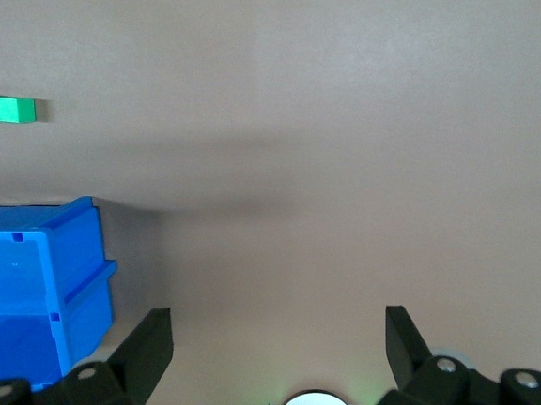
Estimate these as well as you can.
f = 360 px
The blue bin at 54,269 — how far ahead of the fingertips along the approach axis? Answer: 300 mm
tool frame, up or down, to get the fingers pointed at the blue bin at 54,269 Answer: down
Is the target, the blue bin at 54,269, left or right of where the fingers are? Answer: left
